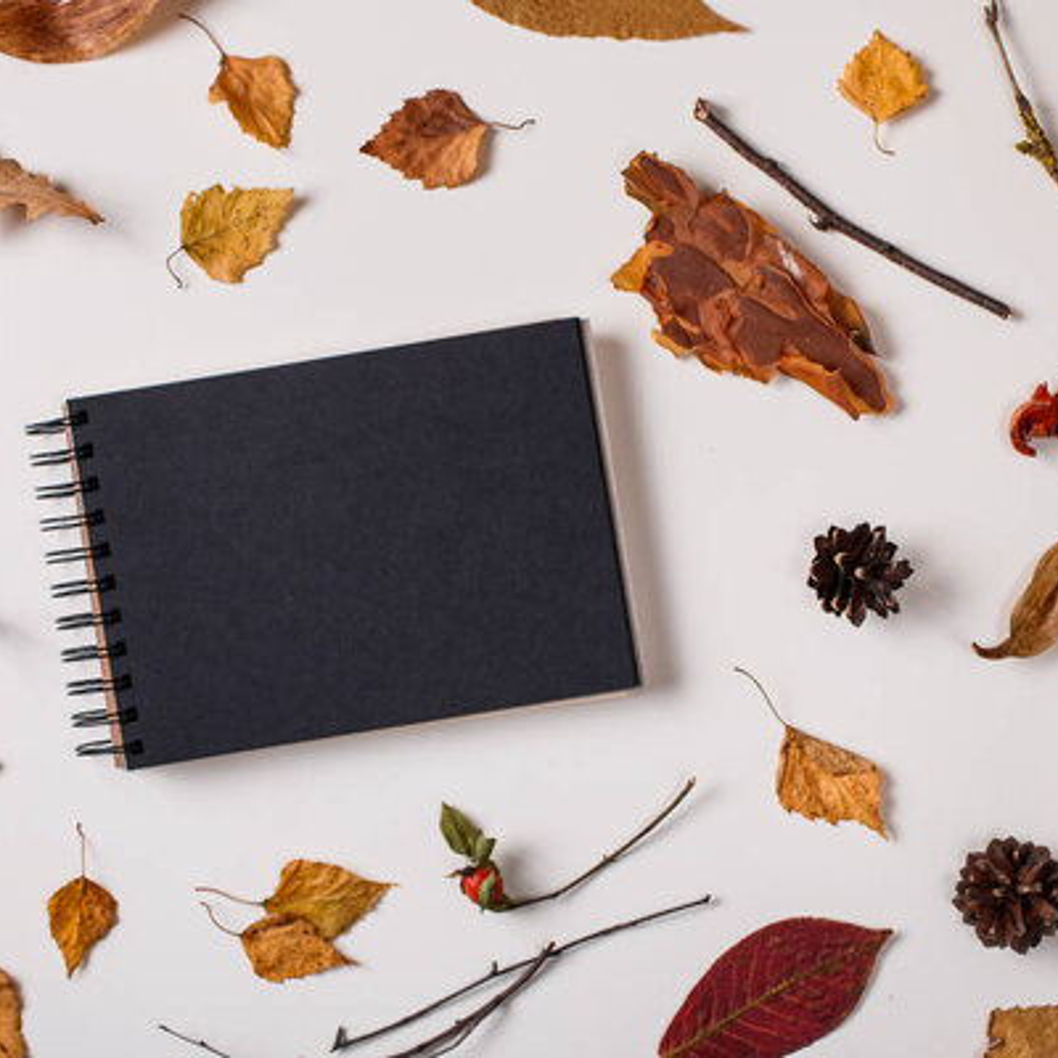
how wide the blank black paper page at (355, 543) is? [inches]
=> 8.0 inches.
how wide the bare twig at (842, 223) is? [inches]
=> 0.3 inches.
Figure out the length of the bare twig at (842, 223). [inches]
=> 5.8 inches.
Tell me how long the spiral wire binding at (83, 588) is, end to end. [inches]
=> 5.4 inches.
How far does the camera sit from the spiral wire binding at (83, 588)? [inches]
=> 31.1 inches.
